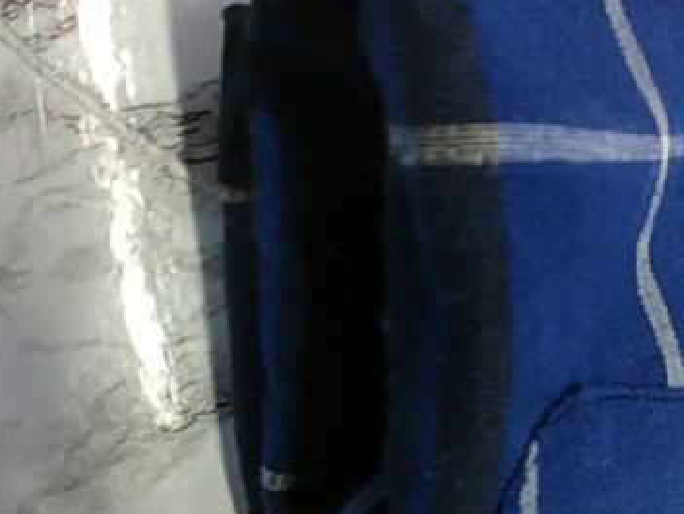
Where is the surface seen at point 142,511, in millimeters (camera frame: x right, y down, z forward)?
(-29, 35, 86)

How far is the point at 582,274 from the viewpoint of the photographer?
0.07 meters

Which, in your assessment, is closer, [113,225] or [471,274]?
[471,274]

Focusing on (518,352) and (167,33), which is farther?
(167,33)

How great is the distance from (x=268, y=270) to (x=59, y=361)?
1.23 inches

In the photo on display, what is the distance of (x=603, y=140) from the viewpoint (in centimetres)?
6.7

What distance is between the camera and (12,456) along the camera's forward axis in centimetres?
7.8

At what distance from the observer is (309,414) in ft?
0.27

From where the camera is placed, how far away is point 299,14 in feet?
0.23

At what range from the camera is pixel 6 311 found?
7.8 cm

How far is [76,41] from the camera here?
81mm

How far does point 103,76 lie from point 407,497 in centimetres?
6.6

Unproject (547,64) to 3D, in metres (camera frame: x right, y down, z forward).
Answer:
(0.021, -0.020, 0.063)

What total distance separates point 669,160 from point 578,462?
0.129ft

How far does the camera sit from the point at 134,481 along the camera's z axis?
85 millimetres

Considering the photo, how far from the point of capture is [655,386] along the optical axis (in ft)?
0.25

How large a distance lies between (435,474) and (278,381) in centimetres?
2.6

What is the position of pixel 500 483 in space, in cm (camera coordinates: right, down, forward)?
(1.7, 2.4, 6.6)

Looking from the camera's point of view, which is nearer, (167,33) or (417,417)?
(417,417)

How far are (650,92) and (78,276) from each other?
7.6 cm

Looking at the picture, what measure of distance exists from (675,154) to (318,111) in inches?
1.74
